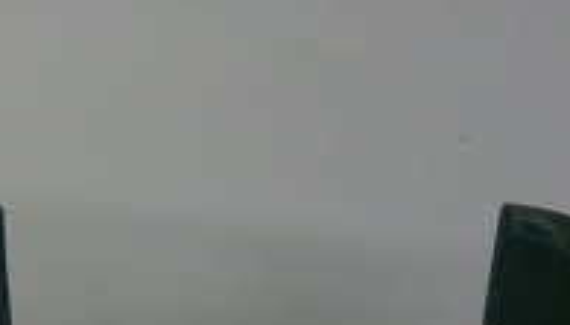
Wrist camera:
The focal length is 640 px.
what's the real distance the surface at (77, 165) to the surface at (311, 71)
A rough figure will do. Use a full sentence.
The real-world distance between the surface at (77, 165) and the surface at (311, 71) is approximately 8 cm.
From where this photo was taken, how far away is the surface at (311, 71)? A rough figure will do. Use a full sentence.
The camera's distance to the surface at (311, 71) comes out to 22 cm.
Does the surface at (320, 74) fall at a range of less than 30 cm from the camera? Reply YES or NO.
YES
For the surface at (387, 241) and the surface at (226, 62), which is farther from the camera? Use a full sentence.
Between the surface at (387, 241) and the surface at (226, 62), the greater distance from the camera belongs to the surface at (226, 62).
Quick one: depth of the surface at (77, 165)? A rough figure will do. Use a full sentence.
The z-distance from the camera to the surface at (77, 165) is 19 cm.
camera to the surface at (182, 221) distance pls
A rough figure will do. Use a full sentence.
The z-distance from the camera to the surface at (182, 221) is 18 cm.
